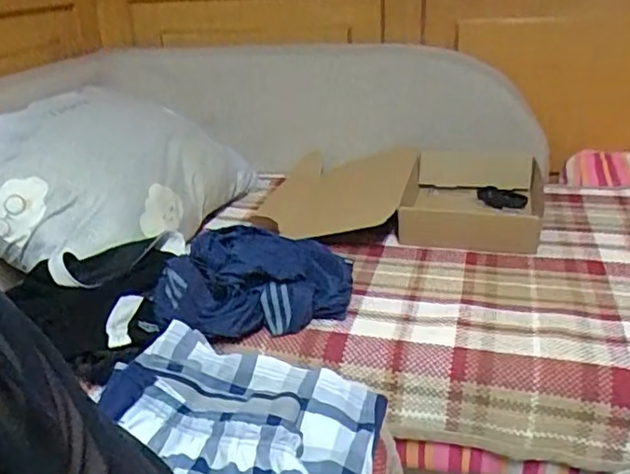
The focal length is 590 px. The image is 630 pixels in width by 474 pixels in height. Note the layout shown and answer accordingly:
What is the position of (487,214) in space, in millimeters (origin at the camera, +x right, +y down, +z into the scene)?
(350, -46, 1198)

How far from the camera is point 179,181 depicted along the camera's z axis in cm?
122.1

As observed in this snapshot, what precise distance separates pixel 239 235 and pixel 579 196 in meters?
0.80

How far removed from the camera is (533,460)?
33.15 inches

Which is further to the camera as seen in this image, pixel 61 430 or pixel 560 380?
pixel 560 380

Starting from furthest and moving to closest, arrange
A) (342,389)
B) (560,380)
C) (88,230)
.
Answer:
(88,230) → (560,380) → (342,389)

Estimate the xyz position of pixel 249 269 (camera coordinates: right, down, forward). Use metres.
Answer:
(-0.102, 0.050, 0.918)

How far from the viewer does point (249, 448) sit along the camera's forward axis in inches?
22.76

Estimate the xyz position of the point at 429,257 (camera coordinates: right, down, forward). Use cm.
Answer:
(22.1, 3.9, 114.7)

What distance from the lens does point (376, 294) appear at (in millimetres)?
1037

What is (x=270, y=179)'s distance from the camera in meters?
1.55

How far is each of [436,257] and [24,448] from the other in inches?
38.39

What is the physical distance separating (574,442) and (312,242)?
1.766 feet

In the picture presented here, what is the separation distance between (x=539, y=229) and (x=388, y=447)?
584 millimetres

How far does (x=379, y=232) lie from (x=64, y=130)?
2.184 ft

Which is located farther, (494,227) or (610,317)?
(494,227)

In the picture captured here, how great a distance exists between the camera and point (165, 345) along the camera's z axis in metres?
0.70

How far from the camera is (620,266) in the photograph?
106.7 centimetres

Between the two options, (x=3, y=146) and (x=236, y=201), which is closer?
(x=3, y=146)

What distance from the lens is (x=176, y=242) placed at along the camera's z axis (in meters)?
1.10

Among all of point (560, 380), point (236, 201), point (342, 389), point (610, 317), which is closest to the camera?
point (342, 389)

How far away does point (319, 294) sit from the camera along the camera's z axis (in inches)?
37.24
